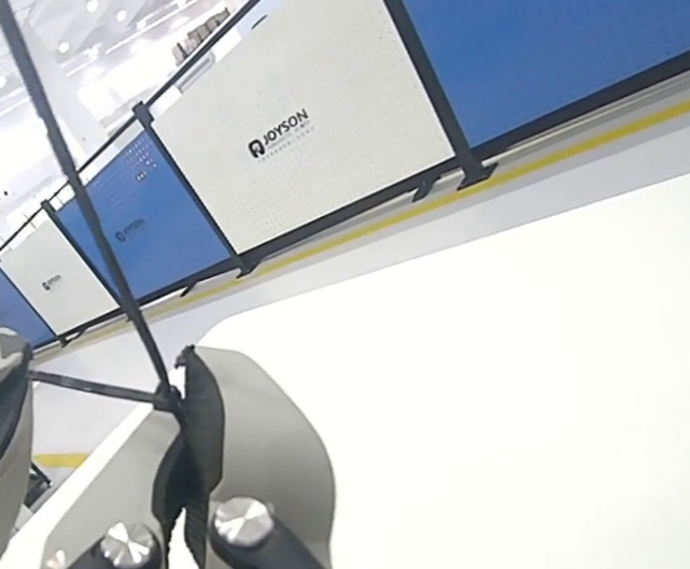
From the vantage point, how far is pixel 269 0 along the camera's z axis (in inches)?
95.87

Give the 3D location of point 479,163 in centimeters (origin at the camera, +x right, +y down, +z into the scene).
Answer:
(47.5, -42.8, 251.5)

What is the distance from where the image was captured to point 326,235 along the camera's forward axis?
9.446 ft

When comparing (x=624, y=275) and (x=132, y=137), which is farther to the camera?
(x=132, y=137)

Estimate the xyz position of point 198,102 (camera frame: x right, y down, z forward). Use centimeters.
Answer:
(-69.4, -83.1, 274.9)

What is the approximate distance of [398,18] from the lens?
92.29 inches

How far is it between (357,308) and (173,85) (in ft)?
8.301

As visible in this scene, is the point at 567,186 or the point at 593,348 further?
the point at 567,186

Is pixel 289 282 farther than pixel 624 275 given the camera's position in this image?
Yes

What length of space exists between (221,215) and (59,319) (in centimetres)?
180.6

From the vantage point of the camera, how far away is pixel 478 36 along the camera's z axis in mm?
2317

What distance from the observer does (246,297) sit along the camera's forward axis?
9.180 ft

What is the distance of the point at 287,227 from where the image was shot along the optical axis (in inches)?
117.34

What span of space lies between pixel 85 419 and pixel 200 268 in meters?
1.159

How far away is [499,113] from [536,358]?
2213 mm

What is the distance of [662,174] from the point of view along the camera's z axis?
1.798 meters

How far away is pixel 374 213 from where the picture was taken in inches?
109.38
